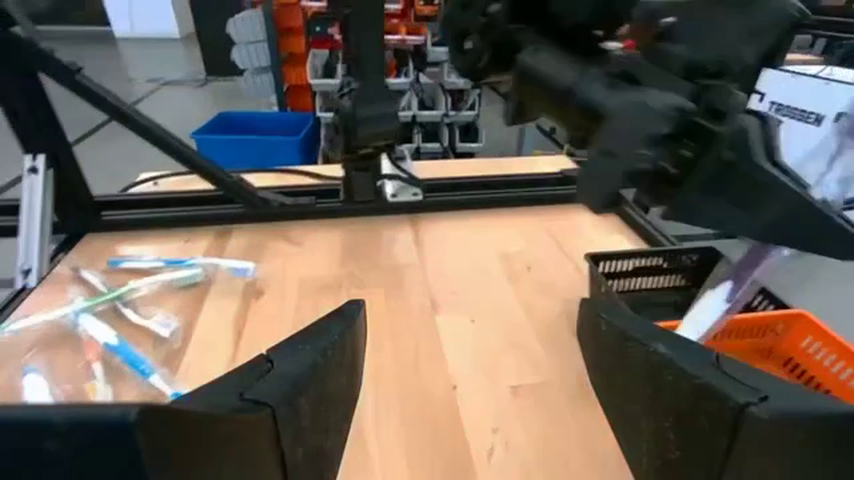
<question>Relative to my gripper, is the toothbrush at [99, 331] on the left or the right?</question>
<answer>Left</answer>
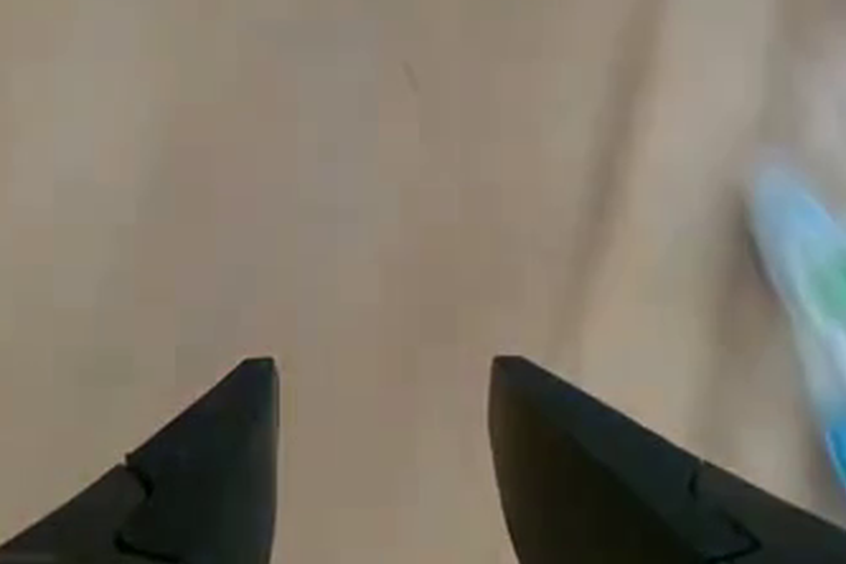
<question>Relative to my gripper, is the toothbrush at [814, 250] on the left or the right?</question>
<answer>Right</answer>
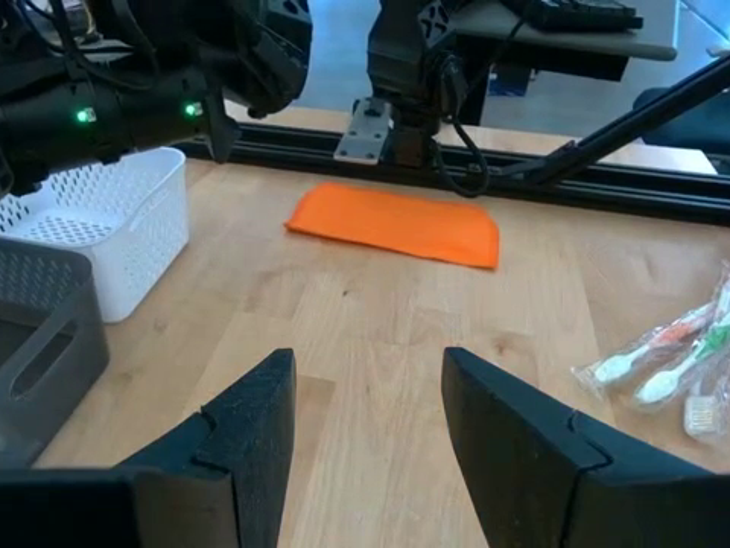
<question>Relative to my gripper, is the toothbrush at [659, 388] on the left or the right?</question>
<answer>Right</answer>
